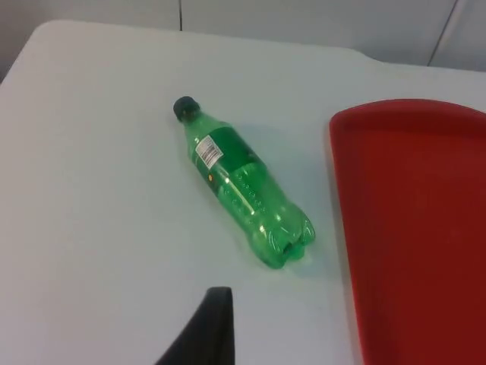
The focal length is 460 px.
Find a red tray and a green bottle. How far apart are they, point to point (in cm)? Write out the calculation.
Red tray: pixel (411, 156), depth ≈ 58.7 cm
Green bottle: pixel (277, 228), depth ≈ 44.4 cm
Gap across the image ≈ 19.4 cm
Depth gap = 58.7 − 44.4 = 14.3 cm
Distance = √(gap across the image² + depth gap²) = √(19.4² + 14.3²) = 24.1 cm
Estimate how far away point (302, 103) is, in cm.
63.8
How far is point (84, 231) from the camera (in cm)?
47.3
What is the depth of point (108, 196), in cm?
50.3
